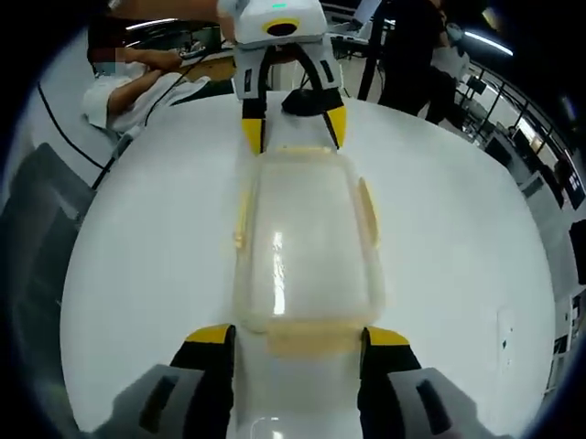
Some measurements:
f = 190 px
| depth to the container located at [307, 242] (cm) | 15.8 |
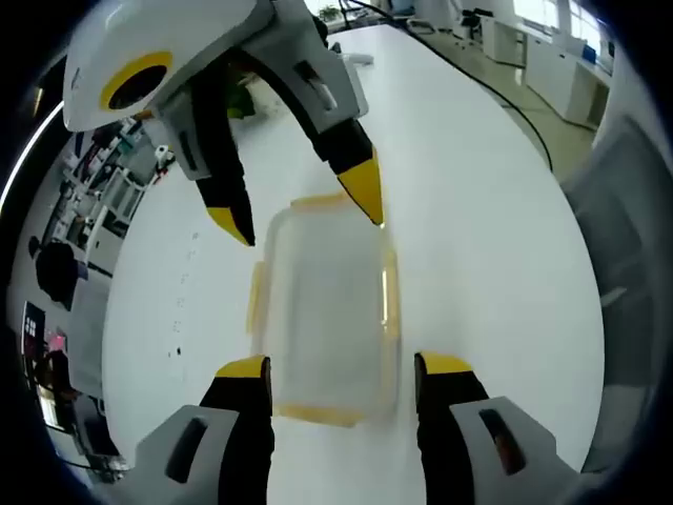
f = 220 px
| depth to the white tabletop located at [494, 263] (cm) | 19.3 |
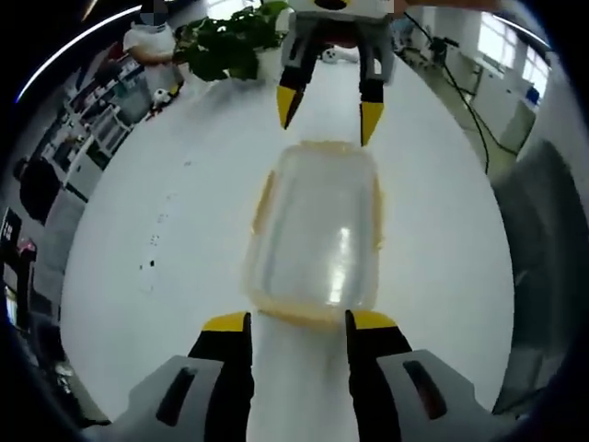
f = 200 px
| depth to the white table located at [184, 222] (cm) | 27.8 |
